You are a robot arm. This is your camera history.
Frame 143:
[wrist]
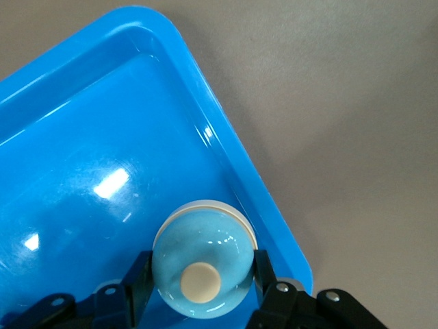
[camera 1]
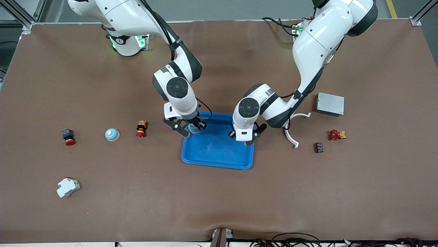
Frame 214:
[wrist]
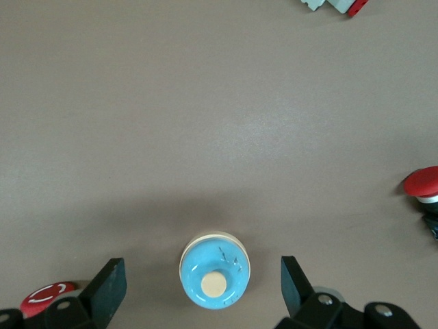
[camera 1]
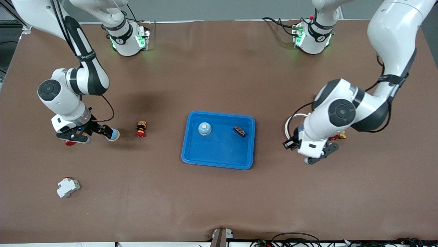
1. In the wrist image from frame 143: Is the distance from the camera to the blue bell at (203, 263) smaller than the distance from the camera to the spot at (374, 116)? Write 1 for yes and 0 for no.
1
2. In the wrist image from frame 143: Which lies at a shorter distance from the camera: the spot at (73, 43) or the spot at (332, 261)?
the spot at (73, 43)
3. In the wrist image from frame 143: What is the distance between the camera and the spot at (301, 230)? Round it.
about 23 cm
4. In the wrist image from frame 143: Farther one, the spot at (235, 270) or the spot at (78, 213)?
the spot at (78, 213)
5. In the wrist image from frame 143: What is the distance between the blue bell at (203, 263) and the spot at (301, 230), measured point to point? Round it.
about 13 cm
